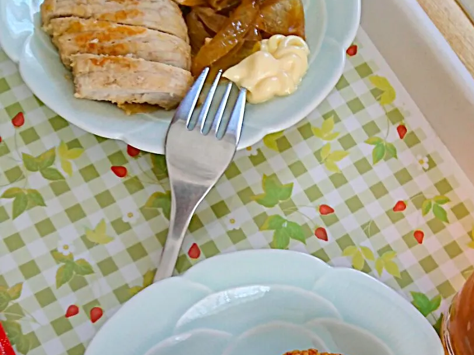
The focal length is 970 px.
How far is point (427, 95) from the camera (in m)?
0.490
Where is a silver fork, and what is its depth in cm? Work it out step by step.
Pixel: (195, 158)
Endpoints: (157, 280), (219, 71)
Size in pixels = √((219 − 157)² + (280 − 71)²) = 218 px
Real size ≈ 10.1 cm
Distance = focal length × real size ÷ size in pixels = 970 × 10.1 ÷ 218 = 44.9 cm
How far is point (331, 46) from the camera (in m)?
0.472
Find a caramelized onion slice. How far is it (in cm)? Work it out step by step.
Pixel: (226, 35)
Endpoints: (192, 73), (256, 3)
Size in pixels = √((256 − 192)² + (73 − 3)²) = 95 px
Real size ≈ 4.6 cm
Distance = focal length × real size ÷ size in pixels = 970 × 4.6 ÷ 95 = 47.0 cm
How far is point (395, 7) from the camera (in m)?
0.487
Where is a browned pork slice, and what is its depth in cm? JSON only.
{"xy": [114, 6], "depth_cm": 45.1}
